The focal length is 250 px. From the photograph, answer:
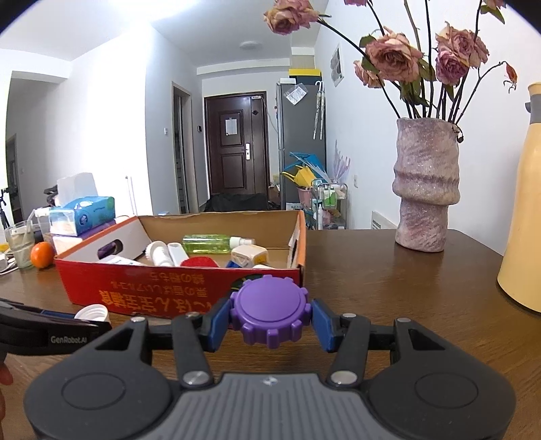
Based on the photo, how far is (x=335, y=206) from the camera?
6.014 ft

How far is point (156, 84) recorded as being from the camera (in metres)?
2.34

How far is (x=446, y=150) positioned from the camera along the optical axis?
0.32 m

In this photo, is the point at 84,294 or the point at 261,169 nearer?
the point at 84,294

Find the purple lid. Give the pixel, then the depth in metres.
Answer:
(269, 310), 0.134 metres

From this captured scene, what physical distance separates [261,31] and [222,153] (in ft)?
7.80

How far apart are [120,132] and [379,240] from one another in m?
2.90

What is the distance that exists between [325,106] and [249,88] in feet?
6.96

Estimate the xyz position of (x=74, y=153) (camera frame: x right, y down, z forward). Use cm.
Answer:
(-251.3, -115.6, 232.0)

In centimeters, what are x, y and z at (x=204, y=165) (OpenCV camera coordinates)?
(-123.8, -145.8, 439.7)

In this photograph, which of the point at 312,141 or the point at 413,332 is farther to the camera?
the point at 312,141

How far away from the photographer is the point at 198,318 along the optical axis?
0.10 m

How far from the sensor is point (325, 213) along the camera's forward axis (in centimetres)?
192.8

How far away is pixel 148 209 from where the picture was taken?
2.57 meters

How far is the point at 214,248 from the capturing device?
427mm

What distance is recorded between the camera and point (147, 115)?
2.27 m

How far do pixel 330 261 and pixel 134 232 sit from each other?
1.183 ft

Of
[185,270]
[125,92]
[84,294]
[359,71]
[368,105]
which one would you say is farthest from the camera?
[125,92]
